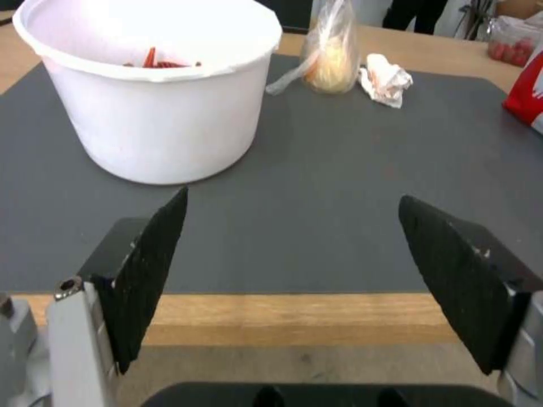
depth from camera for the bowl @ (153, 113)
19.8 centimetres
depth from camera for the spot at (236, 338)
18.8 centimetres
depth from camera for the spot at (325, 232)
24.2 centimetres
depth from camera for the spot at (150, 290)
9.7 centimetres
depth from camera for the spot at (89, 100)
19.0 centimetres
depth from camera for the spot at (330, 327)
19.2 centimetres
